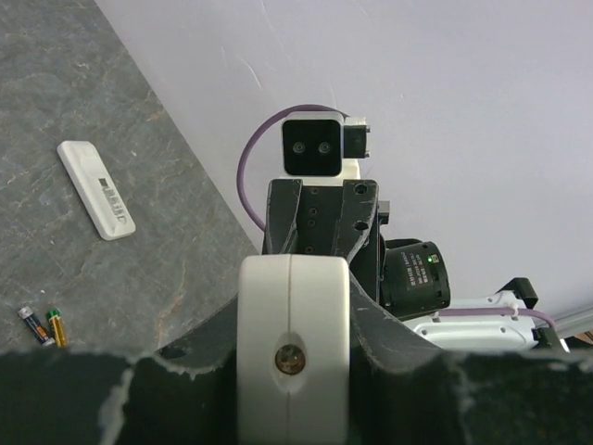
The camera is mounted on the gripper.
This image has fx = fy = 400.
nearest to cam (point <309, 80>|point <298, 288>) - Point <298, 288>.
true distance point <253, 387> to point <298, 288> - 21 millimeters.
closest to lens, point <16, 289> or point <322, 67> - Point <16, 289>.
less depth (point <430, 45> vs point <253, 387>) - Point <253, 387>.
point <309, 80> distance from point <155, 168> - 294 millimeters.
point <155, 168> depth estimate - 630 millimeters.
